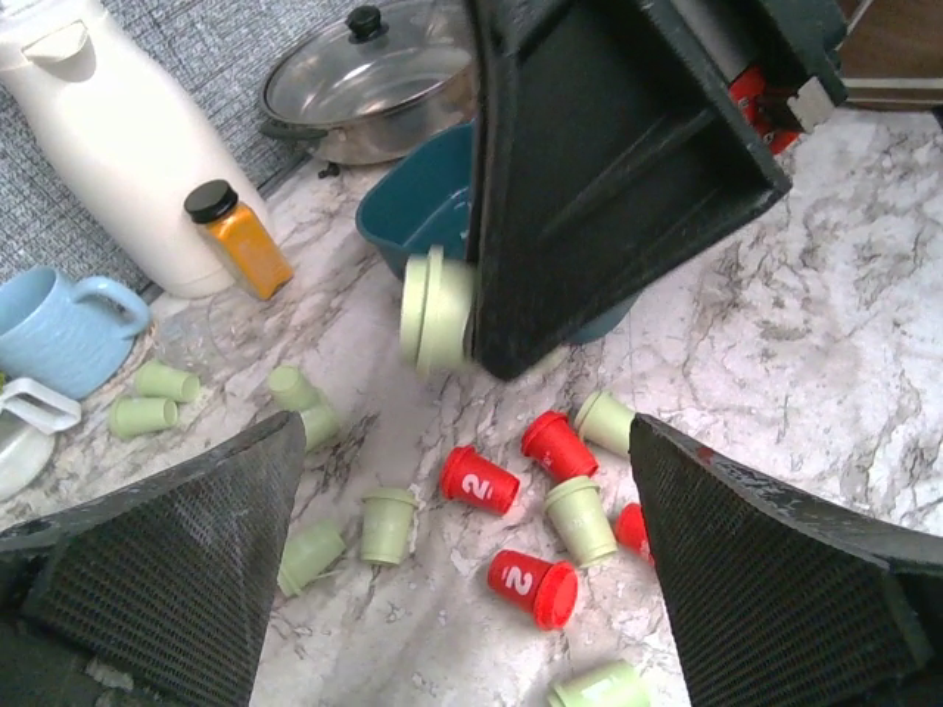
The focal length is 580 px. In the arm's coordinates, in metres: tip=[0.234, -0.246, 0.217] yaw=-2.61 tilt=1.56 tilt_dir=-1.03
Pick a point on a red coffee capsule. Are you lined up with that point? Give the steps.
Red coffee capsule: pixel (551, 442)
Going straight down, the gripper lands at: (544, 614)
Error right in the picture ≈ 0.011 m
Error up in the picture ≈ 0.096 m
Picture right, in the arm's axes = (cos(yaw), sin(yaw)) = (cos(-2.61), sin(-2.61)) = (-0.862, -0.507)
Picture up, in the arm's axes = (-sin(yaw), cos(yaw)) = (0.507, -0.862)
Move = error right × picture right + error up × picture up = 0.011 × (-0.862, -0.507) + 0.096 × (0.507, -0.862) = (0.039, -0.088) m
Goal = tip + move = (0.234, -0.246) + (0.039, -0.088) = (0.273, -0.334) m
Length of the move = √(0.039² + (-0.088)²) = 0.096 m
Lined up (within 0.02 m)? 0.096 ≥ 0.02, so no
